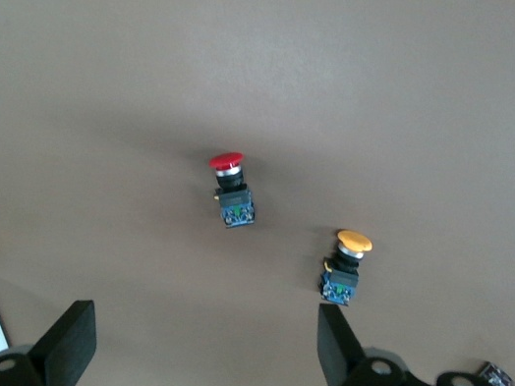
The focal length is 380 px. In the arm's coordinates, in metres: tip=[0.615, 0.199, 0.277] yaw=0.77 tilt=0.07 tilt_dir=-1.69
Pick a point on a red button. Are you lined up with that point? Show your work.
Red button: at (230, 189)
Where the gripper would land: (236, 191)
Gap right in the image ≈ -0.007 m
Gap up in the image ≈ 0.001 m
Image right, in the arm's axes = (cos(yaw), sin(yaw)) = (cos(0.77), sin(0.77)) = (0.718, 0.696)
Image up, in the arm's axes = (-sin(yaw), cos(yaw)) = (-0.696, 0.718)
Move = gap right × image right + gap up × image up = -0.007 × (0.718, 0.696) + 0.001 × (-0.696, 0.718) = (-0.006, -0.004) m
New position = tip + move = (0.615, 0.199) + (-0.006, -0.004) = (0.609, 0.195) m
Length of the move = √((-0.006)² + (-0.004)²) = 0.007 m
Lined up (within 0.02 m)? 0.007 < 0.02, so yes
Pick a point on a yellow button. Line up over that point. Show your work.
Yellow button: at (347, 267)
Where the gripper would land: (236, 191)
Gap right in the image ≈ 0.124 m
Gap up in the image ≈ -0.090 m
Image right, in the arm's axes = (cos(yaw), sin(yaw)) = (cos(0.77), sin(0.77)) = (0.718, 0.696)
Image up, in the arm's axes = (-sin(yaw), cos(yaw)) = (-0.696, 0.718)
Move = gap right × image right + gap up × image up = 0.124 × (0.718, 0.696) + (-0.090) × (-0.696, 0.718) = (0.152, 0.022) m
New position = tip + move = (0.615, 0.199) + (0.152, 0.022) = (0.767, 0.221) m
Length of the move = √(0.152² + 0.022²) = 0.154 m
Lined up already (within 0.02 m)? 0.154 ≥ 0.02, so no
